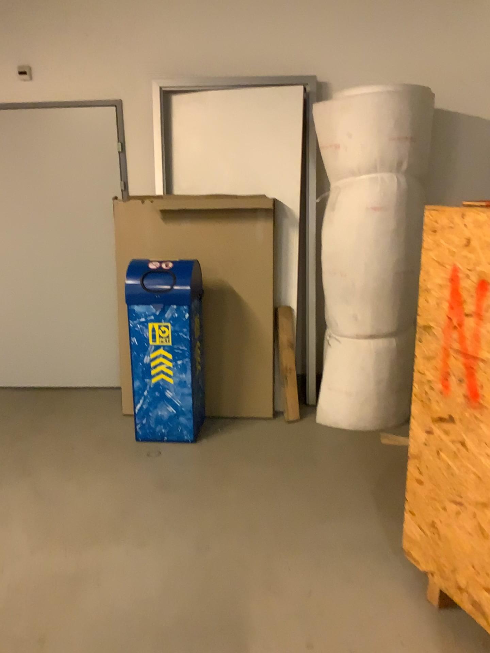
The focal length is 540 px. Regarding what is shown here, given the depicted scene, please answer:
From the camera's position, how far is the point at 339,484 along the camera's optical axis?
278 cm

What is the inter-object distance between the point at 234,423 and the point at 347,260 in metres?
1.25

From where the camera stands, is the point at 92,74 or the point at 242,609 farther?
the point at 92,74

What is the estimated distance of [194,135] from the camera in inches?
141

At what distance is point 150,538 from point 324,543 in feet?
2.46

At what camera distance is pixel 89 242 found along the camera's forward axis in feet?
12.7

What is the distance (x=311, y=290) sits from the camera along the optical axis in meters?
3.51

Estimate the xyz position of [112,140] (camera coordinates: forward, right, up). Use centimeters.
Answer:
(369, -89, 121)

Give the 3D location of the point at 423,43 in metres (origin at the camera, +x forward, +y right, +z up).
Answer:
(3.46, 1.14, 1.75)

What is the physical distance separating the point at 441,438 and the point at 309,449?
1.40 metres

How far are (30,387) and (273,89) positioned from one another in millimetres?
2776

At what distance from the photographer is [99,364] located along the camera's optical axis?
4.09 m

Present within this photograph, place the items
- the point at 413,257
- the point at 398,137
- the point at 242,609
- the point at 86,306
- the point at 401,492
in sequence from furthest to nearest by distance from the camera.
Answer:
the point at 86,306 > the point at 413,257 > the point at 398,137 > the point at 401,492 > the point at 242,609

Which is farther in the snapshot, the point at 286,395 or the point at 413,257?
the point at 286,395

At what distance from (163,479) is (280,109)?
7.62ft

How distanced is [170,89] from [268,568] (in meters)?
2.93

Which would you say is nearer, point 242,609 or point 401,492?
point 242,609

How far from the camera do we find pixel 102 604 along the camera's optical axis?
199 centimetres

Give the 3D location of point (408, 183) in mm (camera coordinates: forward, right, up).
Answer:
(3096, 935, 772)

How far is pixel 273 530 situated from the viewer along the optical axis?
2.42 metres

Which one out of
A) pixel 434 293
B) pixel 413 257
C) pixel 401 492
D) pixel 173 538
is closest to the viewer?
pixel 434 293

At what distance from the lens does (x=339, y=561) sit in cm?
220

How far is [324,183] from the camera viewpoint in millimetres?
3326
